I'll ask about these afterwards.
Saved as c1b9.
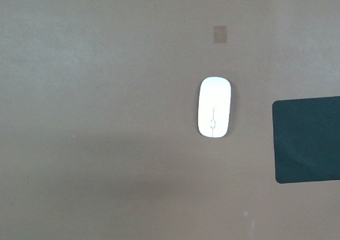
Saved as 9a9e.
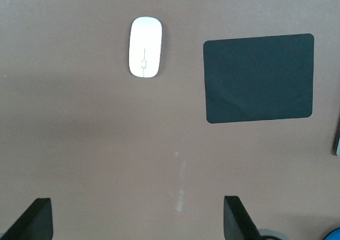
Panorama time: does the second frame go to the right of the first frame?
yes
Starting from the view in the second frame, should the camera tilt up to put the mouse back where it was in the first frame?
yes
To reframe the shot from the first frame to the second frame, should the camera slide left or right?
right
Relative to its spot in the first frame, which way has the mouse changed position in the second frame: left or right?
left
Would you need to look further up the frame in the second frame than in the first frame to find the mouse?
yes
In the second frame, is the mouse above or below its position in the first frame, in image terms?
above
